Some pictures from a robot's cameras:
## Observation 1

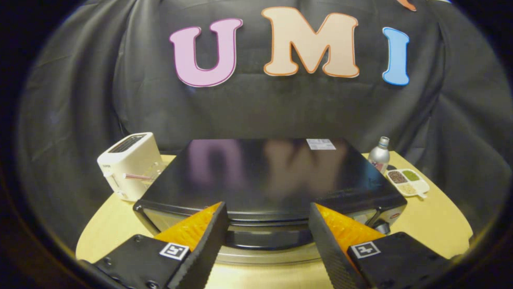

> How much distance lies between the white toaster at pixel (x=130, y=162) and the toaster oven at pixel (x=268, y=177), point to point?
About 38.7 centimetres
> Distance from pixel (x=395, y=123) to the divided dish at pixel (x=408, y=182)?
About 36.0 centimetres
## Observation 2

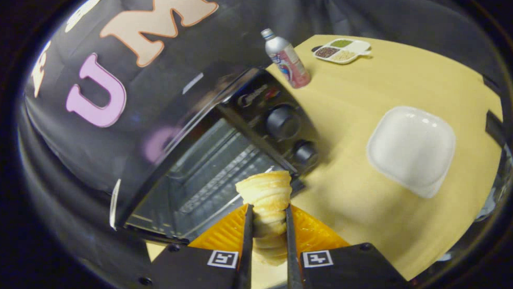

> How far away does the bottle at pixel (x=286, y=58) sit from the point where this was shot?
About 35.8 centimetres
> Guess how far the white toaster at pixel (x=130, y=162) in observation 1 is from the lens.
About 36.5 centimetres
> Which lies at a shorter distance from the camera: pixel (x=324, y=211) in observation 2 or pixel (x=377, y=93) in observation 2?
Pixel (x=324, y=211) in observation 2
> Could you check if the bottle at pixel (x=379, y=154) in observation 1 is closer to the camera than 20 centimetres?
No
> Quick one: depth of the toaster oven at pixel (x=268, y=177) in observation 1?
About 21.5 centimetres
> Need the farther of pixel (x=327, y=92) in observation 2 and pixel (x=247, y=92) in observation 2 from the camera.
Pixel (x=327, y=92) in observation 2
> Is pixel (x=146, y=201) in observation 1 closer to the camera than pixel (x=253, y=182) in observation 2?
No
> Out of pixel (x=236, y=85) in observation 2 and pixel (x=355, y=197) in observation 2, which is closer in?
Pixel (x=236, y=85) in observation 2
